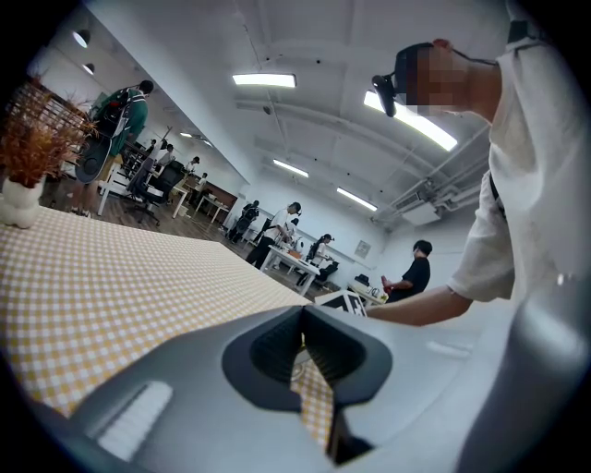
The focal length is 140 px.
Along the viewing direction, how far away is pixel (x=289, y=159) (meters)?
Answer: Pixel (x=289, y=159) sits about 4.28 meters away.
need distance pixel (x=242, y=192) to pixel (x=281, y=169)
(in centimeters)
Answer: About 175 centimeters apart.
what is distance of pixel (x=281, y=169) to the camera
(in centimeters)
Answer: 492 centimeters.
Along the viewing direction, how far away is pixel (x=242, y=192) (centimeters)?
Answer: It's about 510 centimeters away.
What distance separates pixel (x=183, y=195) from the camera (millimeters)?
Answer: Around 2636 millimeters.
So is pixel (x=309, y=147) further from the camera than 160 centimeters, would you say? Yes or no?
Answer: Yes.
